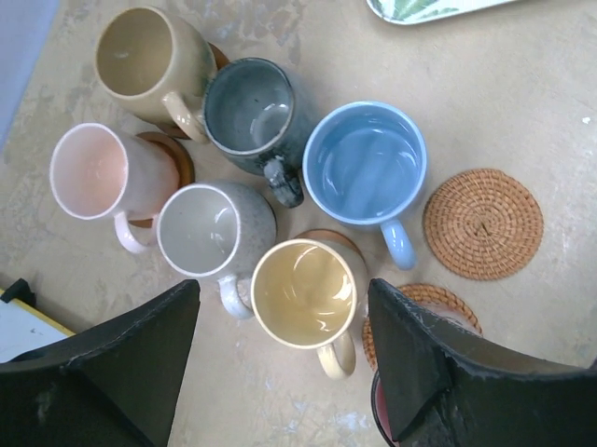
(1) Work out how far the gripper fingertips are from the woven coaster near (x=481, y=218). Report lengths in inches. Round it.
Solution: 10 in
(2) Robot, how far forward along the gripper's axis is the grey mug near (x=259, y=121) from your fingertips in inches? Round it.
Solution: 10 in
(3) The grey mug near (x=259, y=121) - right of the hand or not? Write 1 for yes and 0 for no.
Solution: 0
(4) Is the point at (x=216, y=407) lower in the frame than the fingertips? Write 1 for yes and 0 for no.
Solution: 1
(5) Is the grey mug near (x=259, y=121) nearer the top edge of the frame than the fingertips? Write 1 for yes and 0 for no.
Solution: 1
